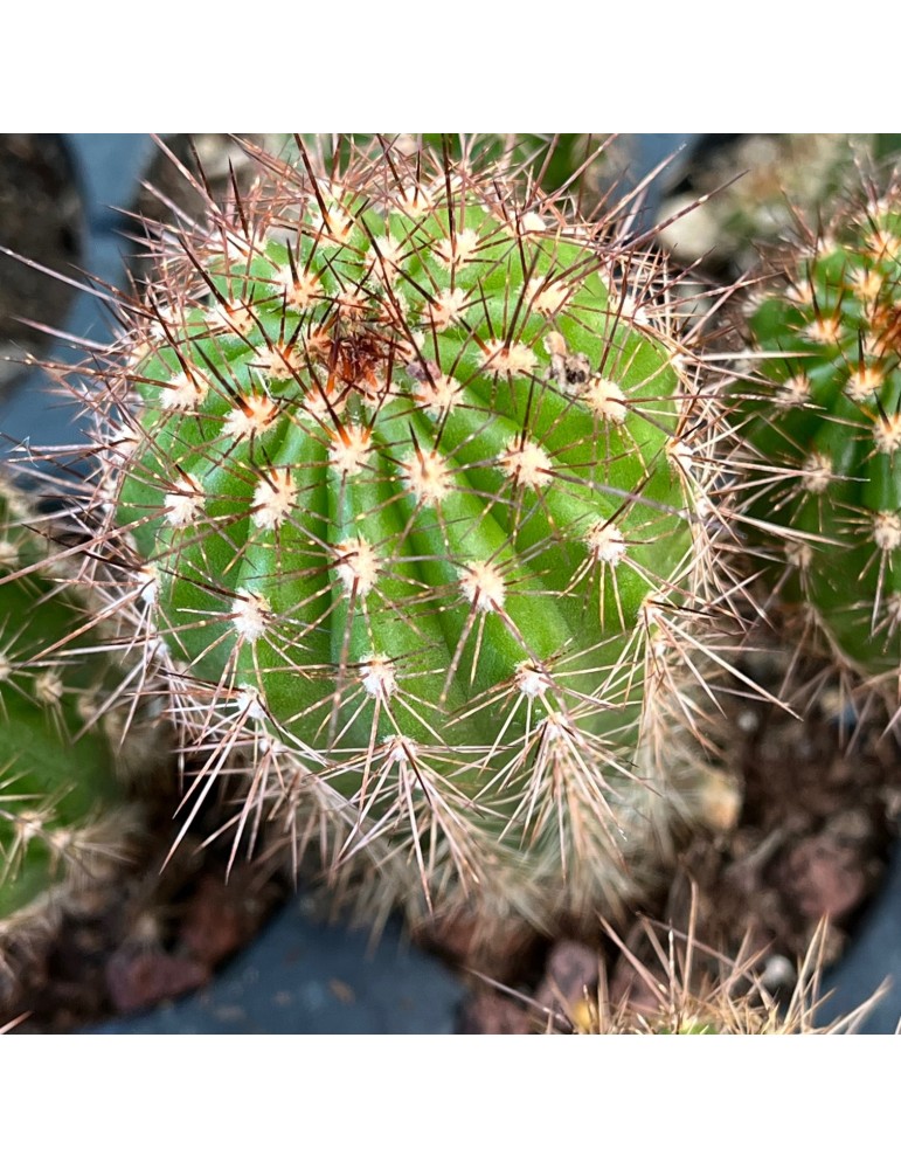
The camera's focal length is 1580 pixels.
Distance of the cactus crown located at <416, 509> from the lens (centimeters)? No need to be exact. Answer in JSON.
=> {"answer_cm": 12}
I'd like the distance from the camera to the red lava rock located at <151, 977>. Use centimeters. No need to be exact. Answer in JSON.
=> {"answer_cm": 19}
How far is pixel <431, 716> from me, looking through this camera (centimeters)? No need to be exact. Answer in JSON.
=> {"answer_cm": 13}
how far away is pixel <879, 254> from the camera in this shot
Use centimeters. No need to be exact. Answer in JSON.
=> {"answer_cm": 15}
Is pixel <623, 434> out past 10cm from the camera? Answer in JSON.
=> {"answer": true}
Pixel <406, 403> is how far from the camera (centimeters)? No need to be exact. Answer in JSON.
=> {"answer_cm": 13}
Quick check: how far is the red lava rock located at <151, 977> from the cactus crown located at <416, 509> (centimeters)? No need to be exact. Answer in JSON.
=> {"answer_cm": 9}
